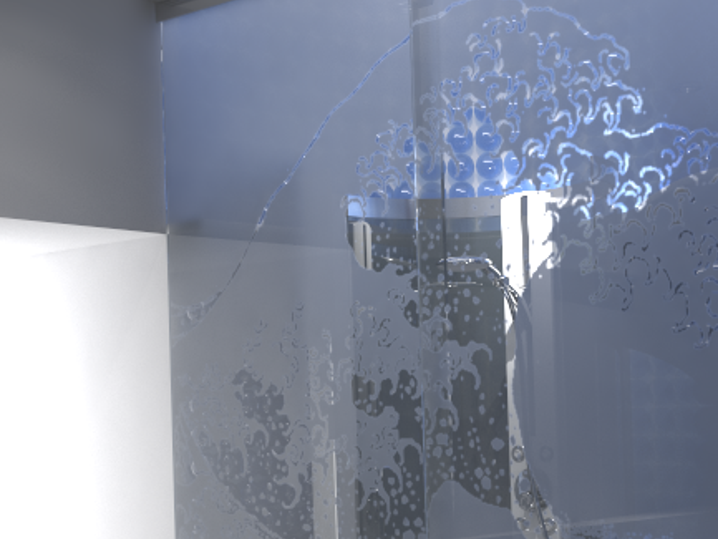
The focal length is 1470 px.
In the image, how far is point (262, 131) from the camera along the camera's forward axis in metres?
4.44

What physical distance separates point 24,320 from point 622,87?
2.48m

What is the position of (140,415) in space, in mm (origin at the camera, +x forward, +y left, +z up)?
(4763, 716, -477)

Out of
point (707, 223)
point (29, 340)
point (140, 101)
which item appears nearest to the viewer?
point (707, 223)

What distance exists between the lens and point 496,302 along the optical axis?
12.6 feet

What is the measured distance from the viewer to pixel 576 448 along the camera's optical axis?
12.0 feet

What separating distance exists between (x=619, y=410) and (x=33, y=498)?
2.39 metres

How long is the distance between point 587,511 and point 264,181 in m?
1.45

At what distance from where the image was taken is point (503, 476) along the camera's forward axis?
12.4 ft

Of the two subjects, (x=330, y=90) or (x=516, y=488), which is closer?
(x=516, y=488)

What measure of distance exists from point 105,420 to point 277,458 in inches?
32.4

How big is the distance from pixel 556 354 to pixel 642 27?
0.81 meters

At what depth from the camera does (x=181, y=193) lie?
4651 mm

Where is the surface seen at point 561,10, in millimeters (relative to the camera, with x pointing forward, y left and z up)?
(3755, -501, 641)

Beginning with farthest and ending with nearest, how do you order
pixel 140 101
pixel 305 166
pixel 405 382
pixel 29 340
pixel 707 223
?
pixel 29 340, pixel 140 101, pixel 305 166, pixel 405 382, pixel 707 223

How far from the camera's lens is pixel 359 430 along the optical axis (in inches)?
163

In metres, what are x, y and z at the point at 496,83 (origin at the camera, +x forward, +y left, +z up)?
(3.87, -0.35, 0.48)

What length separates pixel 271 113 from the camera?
4417 millimetres

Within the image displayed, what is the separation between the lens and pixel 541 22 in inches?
149

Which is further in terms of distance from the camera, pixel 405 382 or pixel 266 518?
pixel 266 518

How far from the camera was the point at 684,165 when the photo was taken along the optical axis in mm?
3511

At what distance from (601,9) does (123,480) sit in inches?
87.0

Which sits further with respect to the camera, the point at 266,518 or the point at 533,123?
the point at 266,518
